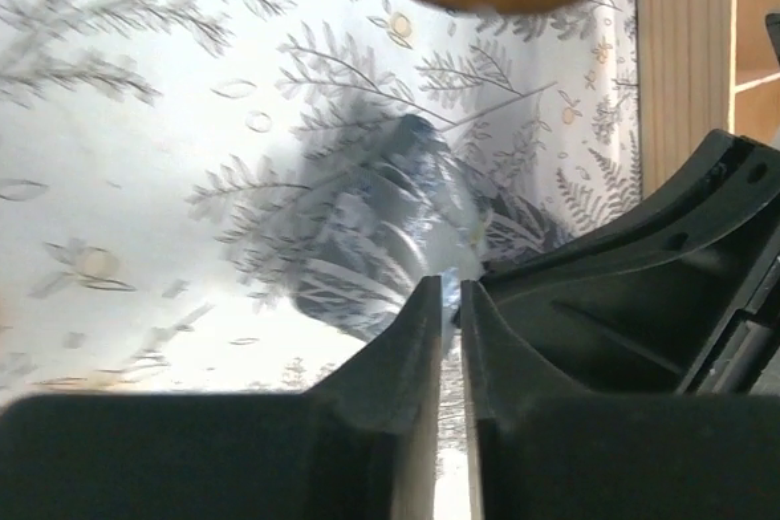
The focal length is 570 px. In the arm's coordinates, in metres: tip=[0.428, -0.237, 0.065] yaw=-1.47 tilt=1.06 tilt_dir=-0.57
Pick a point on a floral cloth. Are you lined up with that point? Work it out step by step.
Floral cloth: at (163, 63)
Where the gripper would land if lowered vertically: (387, 272)
Gap right in the picture ≈ -0.049 m
Gap up in the picture ≈ 0.056 m
Picture right, in the arm's axes = (cos(yaw), sin(yaw)) = (cos(-1.47), sin(-1.47)) = (0.101, -0.995)
Picture up, in the arm's axes = (-sin(yaw), cos(yaw)) = (0.995, 0.101)
Move = gap right × picture right + gap up × picture up = -0.049 × (0.101, -0.995) + 0.056 × (0.995, 0.101) = (0.051, 0.054) m
Target = tip + move = (0.428, -0.237) + (0.051, 0.054) = (0.479, -0.183) m
Length of the move = √(0.051² + 0.054²) = 0.074 m
Lined up (within 0.02 m)? 0.074 ≥ 0.02, so no
